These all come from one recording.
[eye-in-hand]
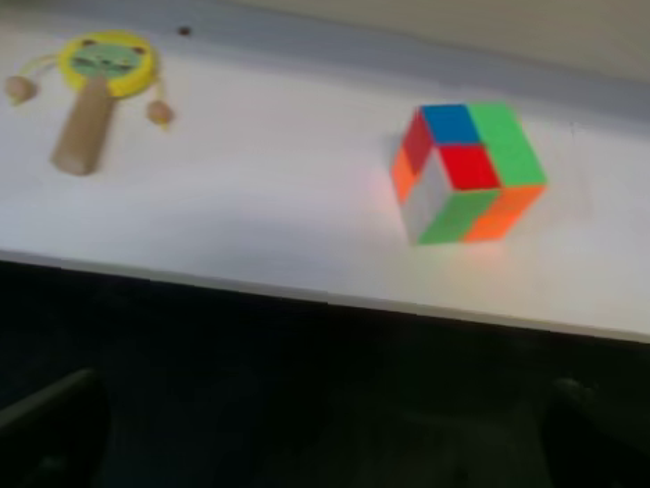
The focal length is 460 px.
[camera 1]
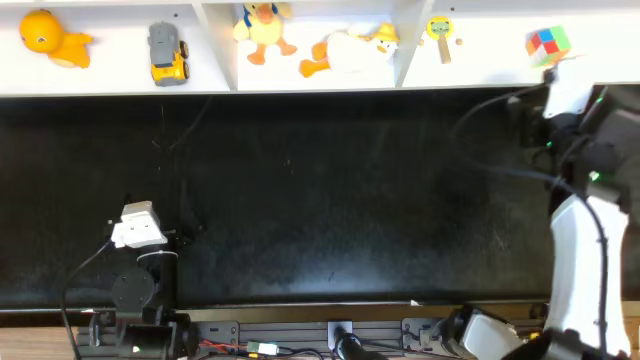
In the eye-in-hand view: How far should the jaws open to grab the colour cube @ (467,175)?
approx. 0.074 m

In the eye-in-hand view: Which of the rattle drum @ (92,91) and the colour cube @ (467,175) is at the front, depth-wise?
the colour cube

